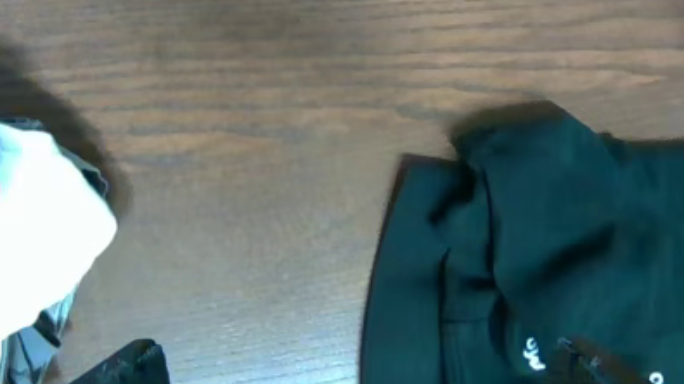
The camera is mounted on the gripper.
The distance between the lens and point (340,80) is 372 mm.
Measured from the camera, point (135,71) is 355 mm away.
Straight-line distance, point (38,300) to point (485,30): 319 mm.
